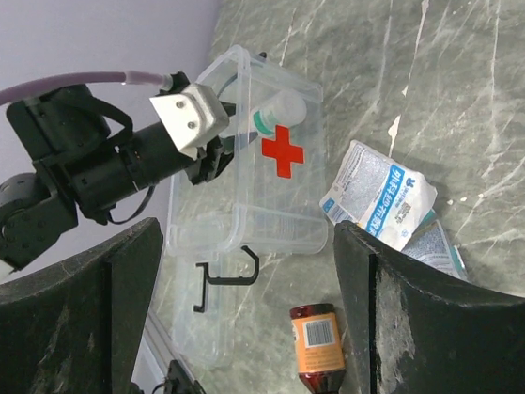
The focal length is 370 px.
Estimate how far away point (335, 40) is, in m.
0.444
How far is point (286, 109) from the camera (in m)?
0.395
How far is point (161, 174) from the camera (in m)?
0.357
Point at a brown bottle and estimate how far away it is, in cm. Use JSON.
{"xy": [320, 357], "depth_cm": 33.2}
